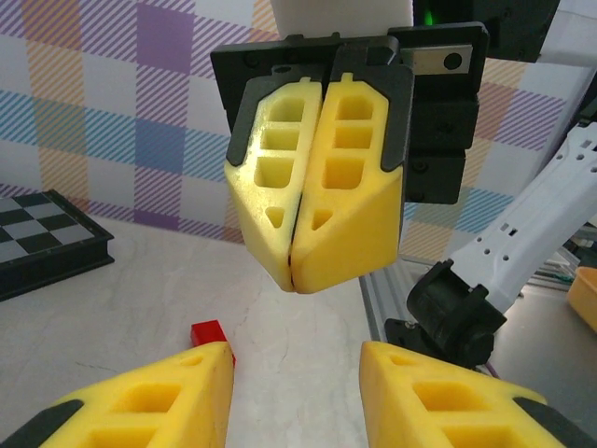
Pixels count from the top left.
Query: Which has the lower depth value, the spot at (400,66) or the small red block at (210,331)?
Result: spot at (400,66)
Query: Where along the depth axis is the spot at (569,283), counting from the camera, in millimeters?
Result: 762
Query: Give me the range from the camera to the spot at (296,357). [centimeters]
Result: 43.9
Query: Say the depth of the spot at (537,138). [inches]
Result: 24.7
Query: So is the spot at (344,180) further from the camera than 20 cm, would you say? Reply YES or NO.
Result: NO
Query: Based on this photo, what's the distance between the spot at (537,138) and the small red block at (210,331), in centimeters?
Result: 62.1
